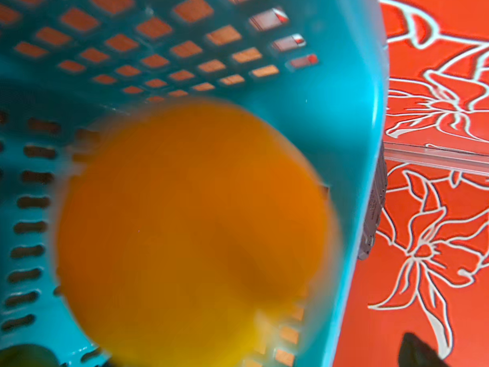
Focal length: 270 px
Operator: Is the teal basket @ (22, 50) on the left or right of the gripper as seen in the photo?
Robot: Left.
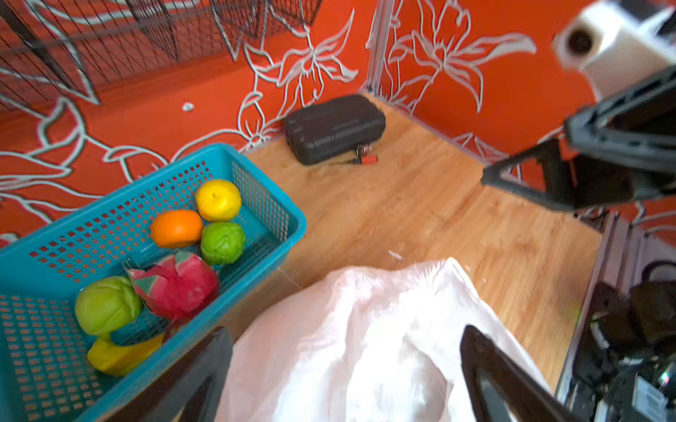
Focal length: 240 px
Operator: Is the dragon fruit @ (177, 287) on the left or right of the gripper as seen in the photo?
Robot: Left.
